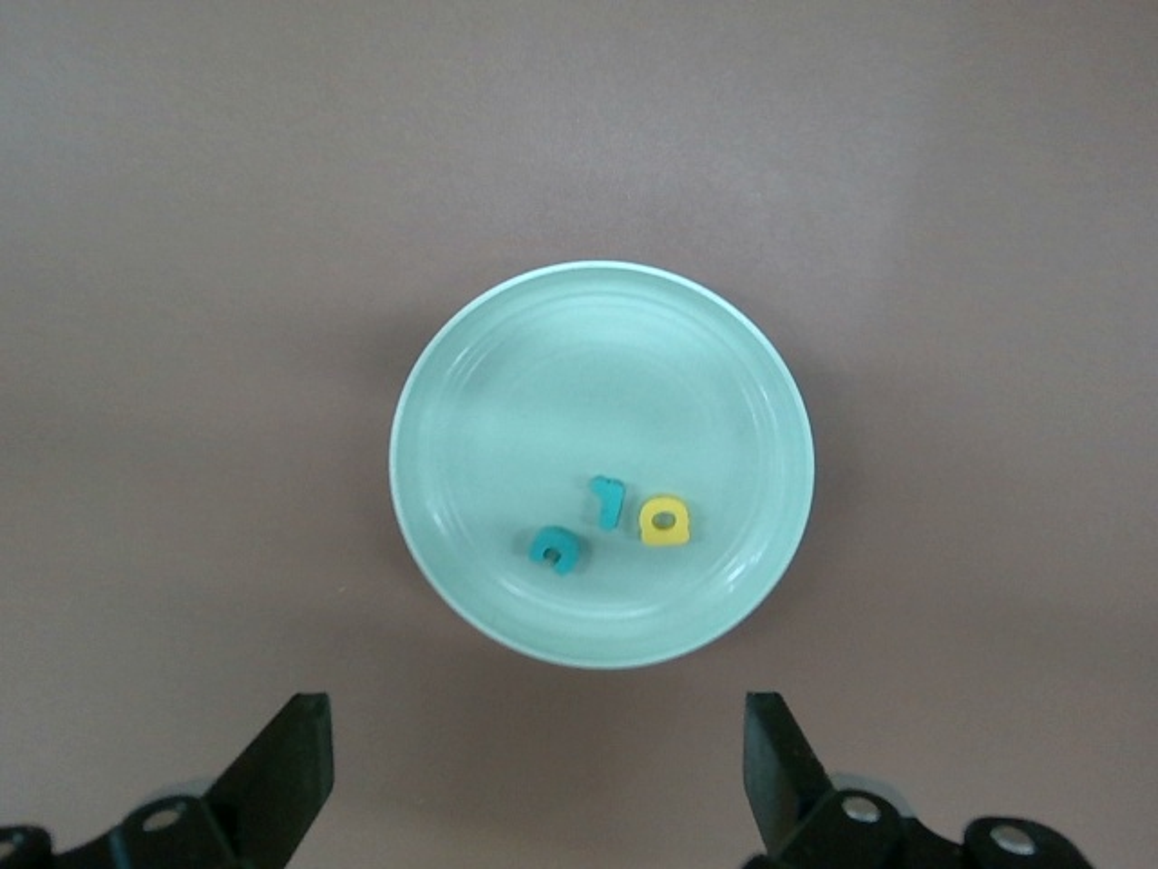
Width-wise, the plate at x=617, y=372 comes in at 7.7 inches.
